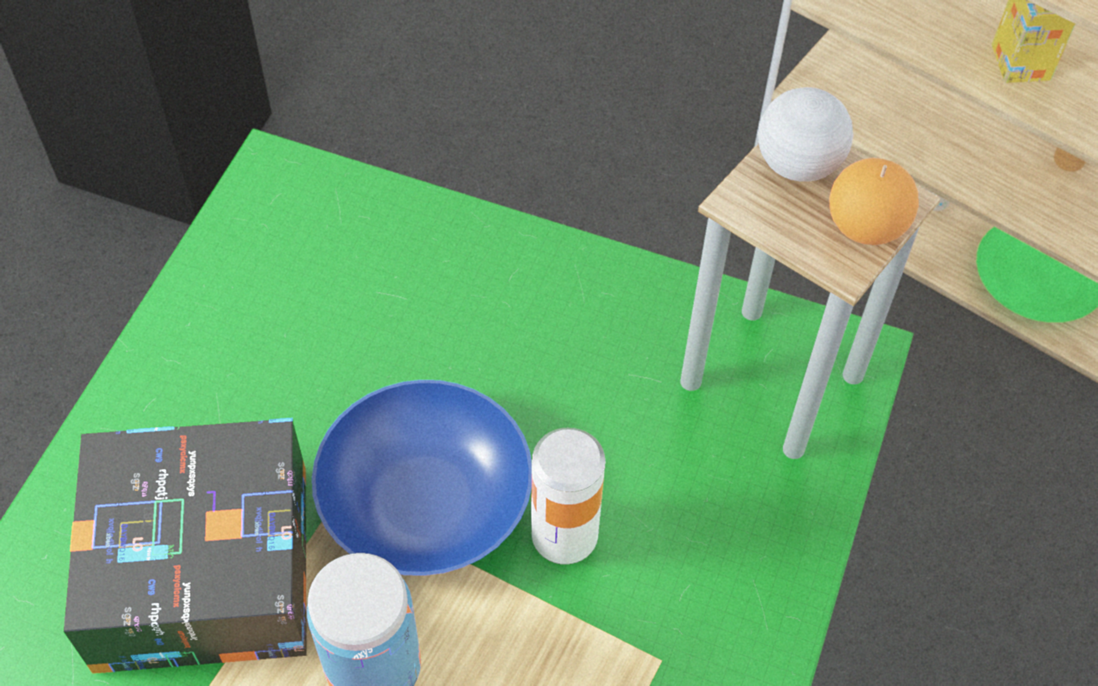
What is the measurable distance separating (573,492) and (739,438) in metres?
0.225

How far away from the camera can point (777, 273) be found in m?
2.442

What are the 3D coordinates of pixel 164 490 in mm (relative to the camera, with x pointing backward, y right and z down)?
(-1106, -289, 111)

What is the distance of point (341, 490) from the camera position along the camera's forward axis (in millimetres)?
1185

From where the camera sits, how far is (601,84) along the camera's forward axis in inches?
104.91

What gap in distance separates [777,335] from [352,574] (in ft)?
1.523

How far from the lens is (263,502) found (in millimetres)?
1103

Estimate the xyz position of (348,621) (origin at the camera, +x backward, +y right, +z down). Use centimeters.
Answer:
(-100.3, -13.6, 18.9)

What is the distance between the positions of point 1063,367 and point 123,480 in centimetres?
168.6

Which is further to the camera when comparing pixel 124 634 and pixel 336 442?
pixel 336 442

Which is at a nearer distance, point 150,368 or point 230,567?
point 230,567

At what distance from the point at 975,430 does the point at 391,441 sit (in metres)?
1.329

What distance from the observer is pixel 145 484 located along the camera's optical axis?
1109 mm

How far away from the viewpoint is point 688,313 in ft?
4.282

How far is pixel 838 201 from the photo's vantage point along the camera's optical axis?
39.97 inches

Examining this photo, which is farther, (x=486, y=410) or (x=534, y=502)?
(x=486, y=410)

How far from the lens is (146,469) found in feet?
3.661

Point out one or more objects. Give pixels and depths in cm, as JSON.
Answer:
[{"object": "box", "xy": [188, 546], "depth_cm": 108.2}, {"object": "ball", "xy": [805, 134], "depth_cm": 102.1}]
